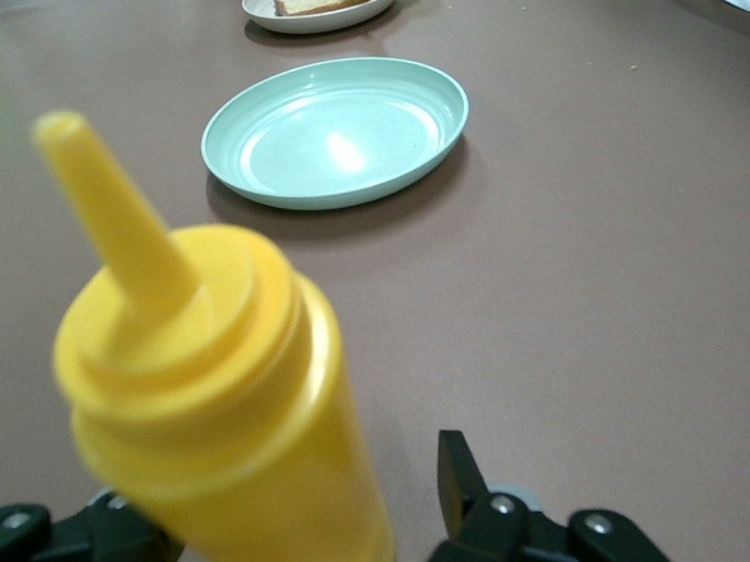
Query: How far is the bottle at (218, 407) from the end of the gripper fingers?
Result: 106 mm
